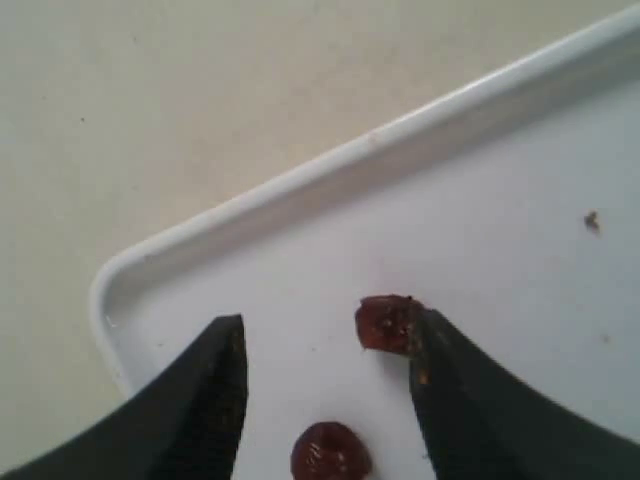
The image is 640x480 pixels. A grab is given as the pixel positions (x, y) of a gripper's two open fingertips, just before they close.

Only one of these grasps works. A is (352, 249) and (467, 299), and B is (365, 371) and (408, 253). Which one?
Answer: B

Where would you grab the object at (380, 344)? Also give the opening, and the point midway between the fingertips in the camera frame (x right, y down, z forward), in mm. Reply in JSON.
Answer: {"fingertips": [[335, 286], [443, 344]], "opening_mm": 42, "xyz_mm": [25, 34, 175]}

